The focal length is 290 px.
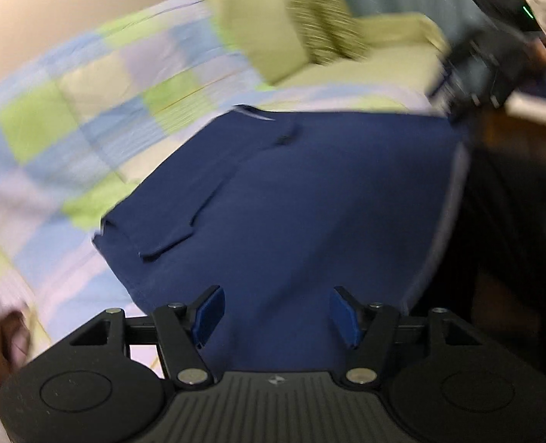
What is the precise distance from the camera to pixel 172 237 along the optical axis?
0.35 meters

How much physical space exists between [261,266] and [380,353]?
7.84 inches

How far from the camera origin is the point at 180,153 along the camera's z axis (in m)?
0.51

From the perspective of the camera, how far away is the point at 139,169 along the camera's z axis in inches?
24.98

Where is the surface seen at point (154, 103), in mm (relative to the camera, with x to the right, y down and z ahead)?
(-320, -317, 681)

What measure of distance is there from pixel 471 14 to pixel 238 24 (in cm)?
120.0

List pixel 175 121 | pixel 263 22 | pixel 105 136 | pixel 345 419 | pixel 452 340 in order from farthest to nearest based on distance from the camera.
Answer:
pixel 263 22 > pixel 175 121 > pixel 105 136 > pixel 452 340 > pixel 345 419

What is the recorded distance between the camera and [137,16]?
2.015 ft

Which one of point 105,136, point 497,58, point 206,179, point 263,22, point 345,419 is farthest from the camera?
point 263,22

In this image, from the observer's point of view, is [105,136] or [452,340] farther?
[105,136]

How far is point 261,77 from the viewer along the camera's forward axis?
0.94 metres

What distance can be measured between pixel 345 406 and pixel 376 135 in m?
0.38

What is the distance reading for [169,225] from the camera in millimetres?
375

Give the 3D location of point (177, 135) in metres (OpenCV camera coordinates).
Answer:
(-0.258, -0.233, 0.724)

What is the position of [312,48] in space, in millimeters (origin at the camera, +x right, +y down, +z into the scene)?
(170, -761, 1089)

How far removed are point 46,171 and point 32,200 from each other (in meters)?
0.07

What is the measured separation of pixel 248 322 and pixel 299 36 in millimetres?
1232

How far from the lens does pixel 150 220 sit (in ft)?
1.31

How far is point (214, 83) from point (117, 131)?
335 millimetres

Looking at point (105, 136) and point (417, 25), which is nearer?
point (105, 136)

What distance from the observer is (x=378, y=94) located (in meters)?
0.55

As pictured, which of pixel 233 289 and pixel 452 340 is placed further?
pixel 233 289

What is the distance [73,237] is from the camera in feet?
1.60
